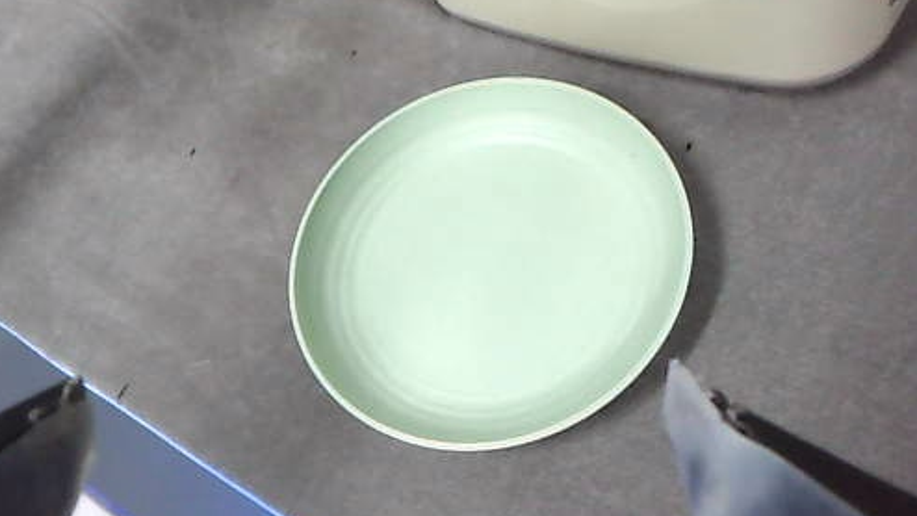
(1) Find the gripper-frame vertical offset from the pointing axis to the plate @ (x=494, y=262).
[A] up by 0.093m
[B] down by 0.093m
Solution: [B] down by 0.093m
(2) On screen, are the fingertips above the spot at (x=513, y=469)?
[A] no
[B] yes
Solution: [B] yes
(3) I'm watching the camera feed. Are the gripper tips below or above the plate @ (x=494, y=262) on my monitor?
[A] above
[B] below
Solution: [B] below
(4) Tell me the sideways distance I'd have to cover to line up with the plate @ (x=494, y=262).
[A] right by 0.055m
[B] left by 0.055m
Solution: [A] right by 0.055m
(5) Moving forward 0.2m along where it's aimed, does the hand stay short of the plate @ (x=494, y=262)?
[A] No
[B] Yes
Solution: [B] Yes
